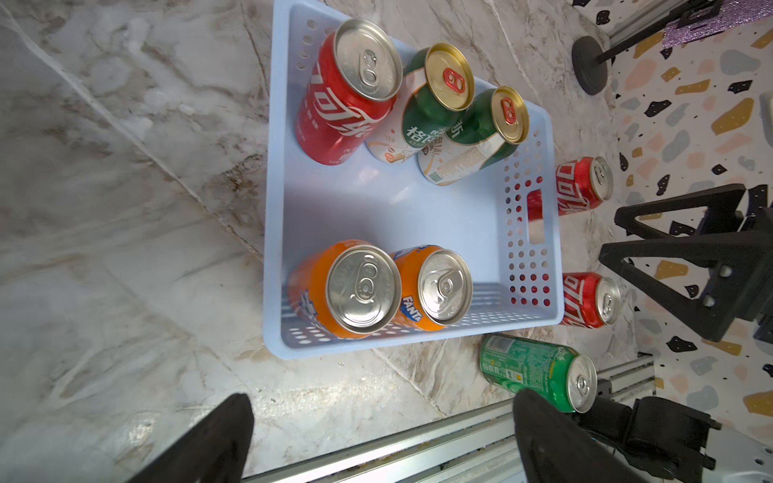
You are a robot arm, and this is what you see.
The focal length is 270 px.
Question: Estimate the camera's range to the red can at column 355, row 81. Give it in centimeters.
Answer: 18.3

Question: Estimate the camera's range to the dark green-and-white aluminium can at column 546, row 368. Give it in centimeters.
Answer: 28.9

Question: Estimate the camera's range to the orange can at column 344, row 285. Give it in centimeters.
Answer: 16.9

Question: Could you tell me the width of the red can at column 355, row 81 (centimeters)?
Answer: 6.2

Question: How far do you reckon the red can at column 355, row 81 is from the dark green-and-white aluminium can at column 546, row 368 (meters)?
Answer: 0.314

